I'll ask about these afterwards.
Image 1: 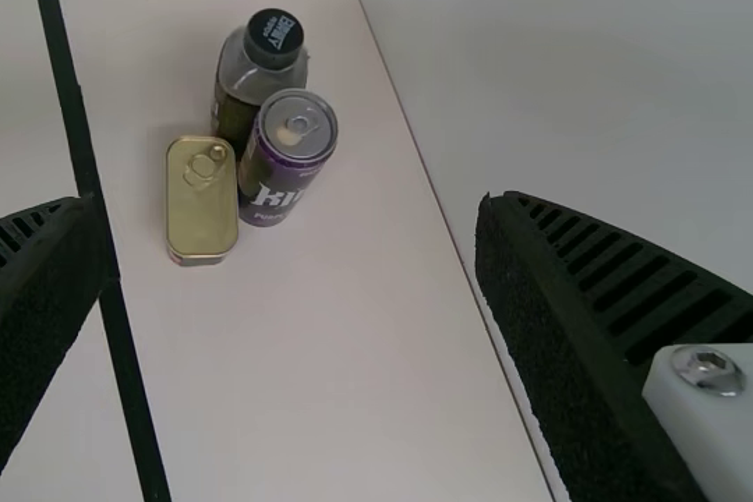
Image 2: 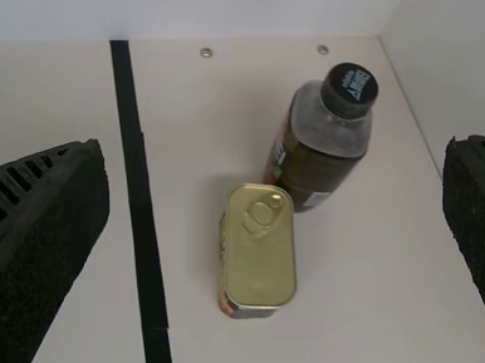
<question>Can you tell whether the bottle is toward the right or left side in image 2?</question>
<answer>right</answer>
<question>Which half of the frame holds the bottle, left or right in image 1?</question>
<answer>left</answer>
